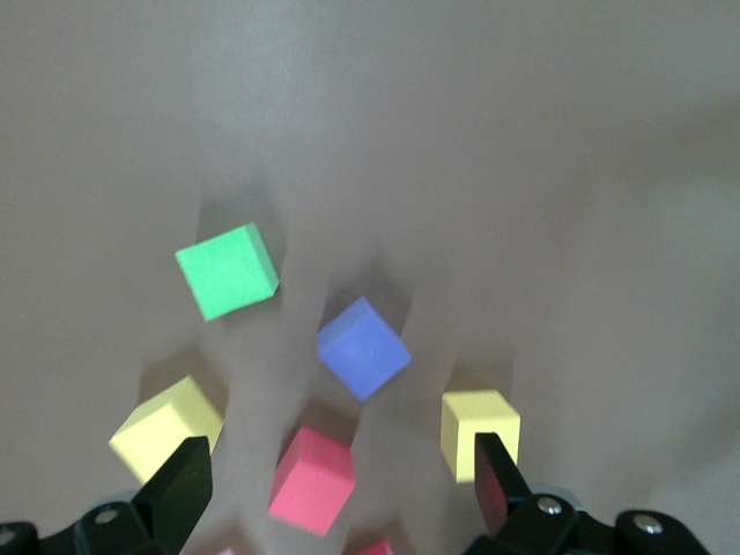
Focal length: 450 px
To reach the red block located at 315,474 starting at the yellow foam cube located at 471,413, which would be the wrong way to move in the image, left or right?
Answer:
right
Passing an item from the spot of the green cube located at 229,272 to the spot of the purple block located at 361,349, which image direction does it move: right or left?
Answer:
right
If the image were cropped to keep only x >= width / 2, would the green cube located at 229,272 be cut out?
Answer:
yes
